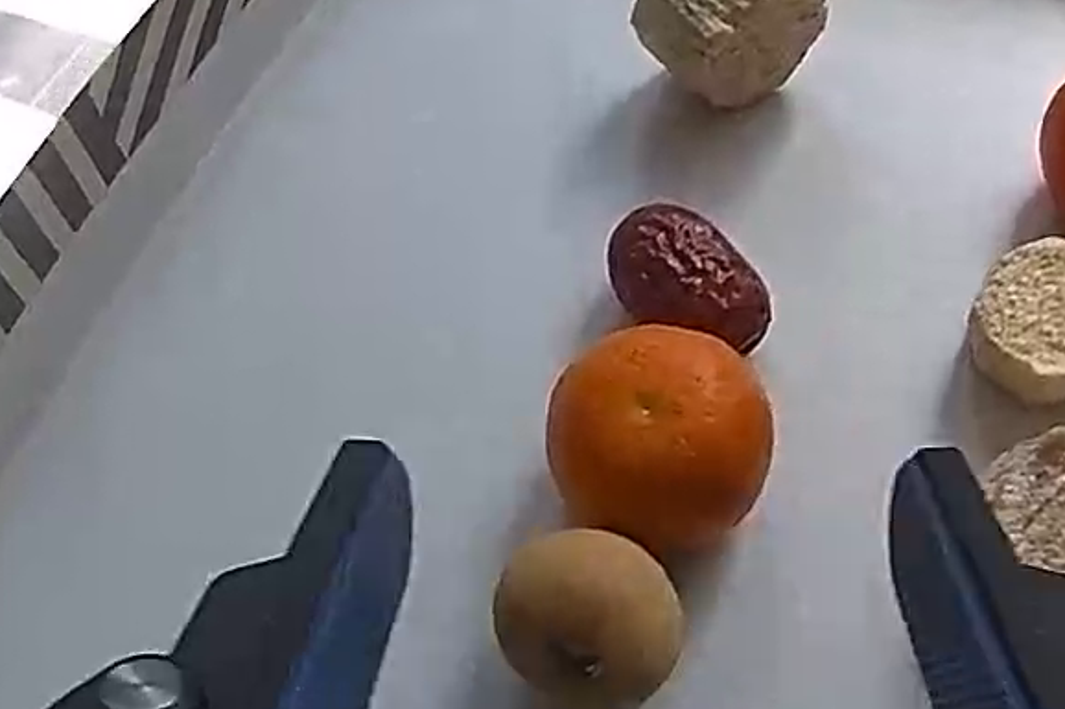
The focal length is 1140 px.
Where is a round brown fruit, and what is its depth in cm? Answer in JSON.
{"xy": [583, 601], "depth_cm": 13.4}
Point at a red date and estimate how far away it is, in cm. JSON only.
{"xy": [675, 269], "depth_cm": 17.2}
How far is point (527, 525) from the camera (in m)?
0.16
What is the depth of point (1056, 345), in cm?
16.3
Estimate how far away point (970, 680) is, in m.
0.09
